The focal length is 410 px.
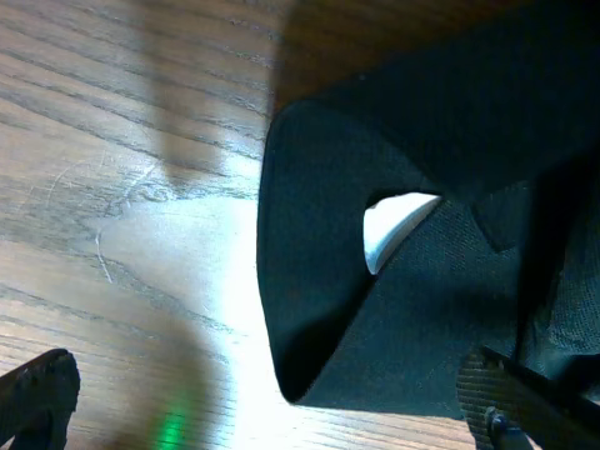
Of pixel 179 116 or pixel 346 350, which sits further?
pixel 346 350

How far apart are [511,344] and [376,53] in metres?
0.121

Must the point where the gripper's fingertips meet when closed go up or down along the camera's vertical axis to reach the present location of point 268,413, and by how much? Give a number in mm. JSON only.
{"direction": "down", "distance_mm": 59}

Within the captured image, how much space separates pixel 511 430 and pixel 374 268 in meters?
0.074

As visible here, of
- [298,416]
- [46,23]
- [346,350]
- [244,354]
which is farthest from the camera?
[298,416]

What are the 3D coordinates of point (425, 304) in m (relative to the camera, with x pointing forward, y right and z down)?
(0.153, 0.046, 0.029)

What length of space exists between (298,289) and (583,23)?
11.5 centimetres

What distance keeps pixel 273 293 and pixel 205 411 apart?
92mm

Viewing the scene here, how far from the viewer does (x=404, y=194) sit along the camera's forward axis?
0.135 meters

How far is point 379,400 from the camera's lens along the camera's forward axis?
0.545 ft

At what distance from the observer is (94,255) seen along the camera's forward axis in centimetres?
15.1

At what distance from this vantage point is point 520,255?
0.147 m

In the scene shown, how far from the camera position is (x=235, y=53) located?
120 mm

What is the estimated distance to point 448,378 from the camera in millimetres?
164

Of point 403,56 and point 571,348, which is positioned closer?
point 403,56

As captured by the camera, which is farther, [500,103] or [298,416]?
[298,416]

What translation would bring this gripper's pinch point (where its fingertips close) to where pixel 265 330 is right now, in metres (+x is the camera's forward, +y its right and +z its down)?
(0.079, -0.006, 0.011)

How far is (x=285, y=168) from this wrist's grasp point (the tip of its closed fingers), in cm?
6.1

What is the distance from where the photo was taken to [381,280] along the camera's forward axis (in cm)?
14.9

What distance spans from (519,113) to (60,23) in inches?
5.22

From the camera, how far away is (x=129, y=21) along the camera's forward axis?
11.4 centimetres

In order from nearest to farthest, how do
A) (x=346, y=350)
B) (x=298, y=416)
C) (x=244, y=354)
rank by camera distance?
(x=346, y=350) < (x=244, y=354) < (x=298, y=416)

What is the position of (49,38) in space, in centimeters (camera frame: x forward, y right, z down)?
(11.5, -7.5, -5.6)

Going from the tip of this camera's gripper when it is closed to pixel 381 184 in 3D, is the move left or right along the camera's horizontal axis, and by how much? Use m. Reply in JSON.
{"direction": "right", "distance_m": 0.034}

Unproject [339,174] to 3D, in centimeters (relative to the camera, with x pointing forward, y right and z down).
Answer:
(12.8, 1.2, -1.6)

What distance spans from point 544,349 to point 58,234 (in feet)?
0.619

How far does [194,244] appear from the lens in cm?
15.1
